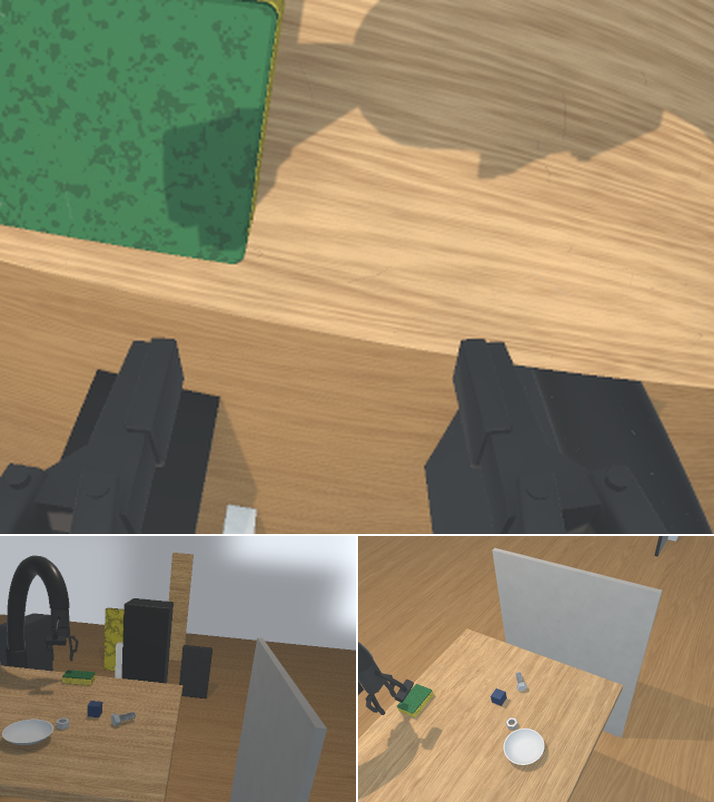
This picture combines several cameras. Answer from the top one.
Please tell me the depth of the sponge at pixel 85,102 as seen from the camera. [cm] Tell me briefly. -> Relative to the camera, the sponge at pixel 85,102 sits at a depth of 12.5 centimeters.
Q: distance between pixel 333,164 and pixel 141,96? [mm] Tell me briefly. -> As the crow flies, pixel 333,164 to pixel 141,96 is 62 millimeters.
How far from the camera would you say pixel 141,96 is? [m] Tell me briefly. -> The distance between the lens and pixel 141,96 is 0.125 meters.
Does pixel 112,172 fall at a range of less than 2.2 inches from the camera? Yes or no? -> no
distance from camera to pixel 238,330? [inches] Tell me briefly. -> Measured from the camera, pixel 238,330 is 46.1 inches away.
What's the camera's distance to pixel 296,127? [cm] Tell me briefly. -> In this image, the depth of pixel 296,127 is roughly 16.2 centimeters.
